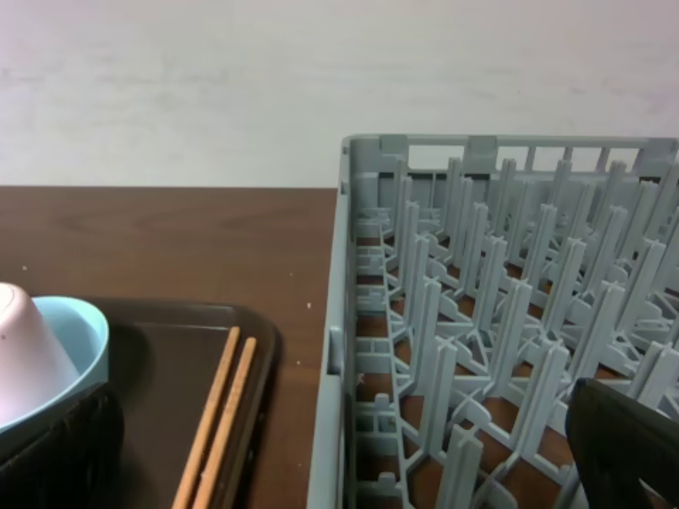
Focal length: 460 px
Question: Tell me the distance from the viewpoint to the spot at (43, 471).
Answer: Roughly 71 millimetres.

Question: Judging from the image, how far is the chopsticks seen at (227, 419) from the bowl seen at (91, 337)?
Answer: Roughly 111 millimetres.

Question: What depth does the camera see the bowl seen at (91, 337) at?
Answer: Roughly 307 millimetres.

Question: Quick one: depth of the chopsticks seen at (227, 419)?
Answer: Roughly 285 millimetres.

Question: distance from camera to the spot at (467, 376)?
Answer: Roughly 312 millimetres.

